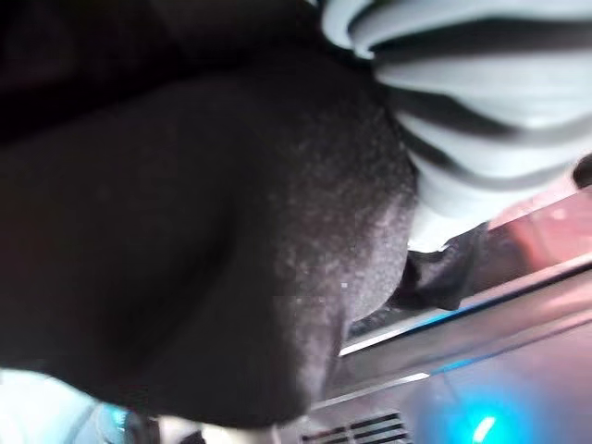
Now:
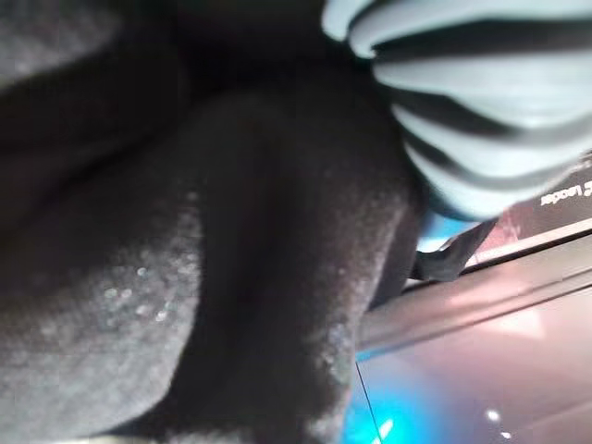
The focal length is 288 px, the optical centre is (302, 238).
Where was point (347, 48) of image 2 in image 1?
on the gripper
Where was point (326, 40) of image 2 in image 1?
on the gripper
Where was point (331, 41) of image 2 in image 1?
on the gripper
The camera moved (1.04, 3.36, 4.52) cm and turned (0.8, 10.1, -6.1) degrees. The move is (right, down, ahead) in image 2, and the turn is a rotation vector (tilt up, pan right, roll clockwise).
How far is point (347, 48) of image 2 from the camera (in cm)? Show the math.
Same point in image 1: it moves with the camera, so can't triangulate
Depth by eye ≈ 8.3 cm
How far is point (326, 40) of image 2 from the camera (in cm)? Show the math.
Same point in image 1: it moves with the camera, so can't triangulate
Depth by eye ≈ 8.0 cm
